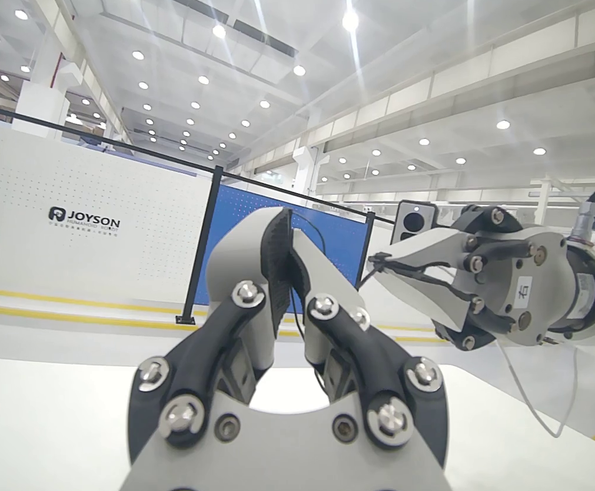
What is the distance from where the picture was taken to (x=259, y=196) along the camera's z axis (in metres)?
2.179

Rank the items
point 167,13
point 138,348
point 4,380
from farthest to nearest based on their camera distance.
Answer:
point 167,13, point 138,348, point 4,380

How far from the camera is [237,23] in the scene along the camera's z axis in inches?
162.45

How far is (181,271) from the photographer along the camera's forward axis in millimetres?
2030

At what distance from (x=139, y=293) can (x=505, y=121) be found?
18.673 feet

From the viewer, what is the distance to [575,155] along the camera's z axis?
14.225 ft

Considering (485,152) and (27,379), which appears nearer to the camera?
(27,379)

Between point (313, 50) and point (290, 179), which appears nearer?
point (313, 50)

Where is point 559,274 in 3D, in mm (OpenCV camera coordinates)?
(159, 18, 168)

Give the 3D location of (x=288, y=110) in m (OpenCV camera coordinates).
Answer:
(-0.205, -3.023, 6.162)

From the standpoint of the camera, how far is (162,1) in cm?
373.1

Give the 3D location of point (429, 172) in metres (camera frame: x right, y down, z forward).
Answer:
(2.914, -1.612, 6.210)

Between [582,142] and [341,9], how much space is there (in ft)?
13.742

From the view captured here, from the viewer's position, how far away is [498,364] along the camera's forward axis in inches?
107.80

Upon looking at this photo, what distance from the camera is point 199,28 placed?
13.733ft

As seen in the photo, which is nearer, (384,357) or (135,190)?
(384,357)

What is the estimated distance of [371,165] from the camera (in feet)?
21.957

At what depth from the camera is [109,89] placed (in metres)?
5.726

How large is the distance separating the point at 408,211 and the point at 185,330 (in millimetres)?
2014

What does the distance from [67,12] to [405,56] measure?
5.358 metres

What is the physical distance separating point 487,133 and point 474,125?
0.281 meters

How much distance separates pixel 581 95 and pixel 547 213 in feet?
5.743

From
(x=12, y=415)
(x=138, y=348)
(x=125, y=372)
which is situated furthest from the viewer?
(x=138, y=348)
